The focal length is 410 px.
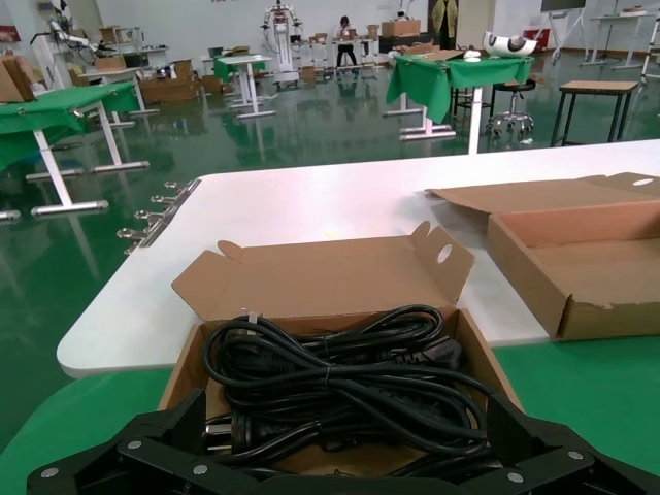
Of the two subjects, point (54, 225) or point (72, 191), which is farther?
point (72, 191)

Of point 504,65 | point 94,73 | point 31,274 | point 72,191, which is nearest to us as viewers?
point 31,274

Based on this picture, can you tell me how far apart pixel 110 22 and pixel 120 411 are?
7.606 meters

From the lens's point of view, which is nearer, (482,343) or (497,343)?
(482,343)

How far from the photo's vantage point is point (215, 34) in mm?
6414

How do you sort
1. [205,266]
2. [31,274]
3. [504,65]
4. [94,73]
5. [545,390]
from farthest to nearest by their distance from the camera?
1. [94,73]
2. [504,65]
3. [31,274]
4. [205,266]
5. [545,390]

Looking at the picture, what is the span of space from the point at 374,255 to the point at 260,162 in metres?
3.198

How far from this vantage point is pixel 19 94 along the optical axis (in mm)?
2819

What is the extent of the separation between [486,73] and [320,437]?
293.4 centimetres

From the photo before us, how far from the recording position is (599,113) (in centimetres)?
396.1

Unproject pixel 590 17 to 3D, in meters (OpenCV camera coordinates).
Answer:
(3.866, -3.350, 5.874)

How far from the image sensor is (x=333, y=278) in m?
0.454

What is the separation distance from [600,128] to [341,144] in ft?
7.431

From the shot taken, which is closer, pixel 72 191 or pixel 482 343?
pixel 482 343

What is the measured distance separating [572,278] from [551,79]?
6.626 metres

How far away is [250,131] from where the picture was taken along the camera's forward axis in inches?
179.15

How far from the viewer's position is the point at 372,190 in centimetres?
70.8

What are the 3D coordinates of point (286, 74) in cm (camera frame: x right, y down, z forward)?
(-66.8, -277.5, 657.0)

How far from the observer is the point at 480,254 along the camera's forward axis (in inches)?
20.06

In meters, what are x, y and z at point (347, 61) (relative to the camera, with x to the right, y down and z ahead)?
(0.330, -3.052, 6.693)

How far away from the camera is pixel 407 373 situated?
0.288 metres

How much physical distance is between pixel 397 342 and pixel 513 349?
0.389 ft

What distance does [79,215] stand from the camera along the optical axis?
291.0 centimetres
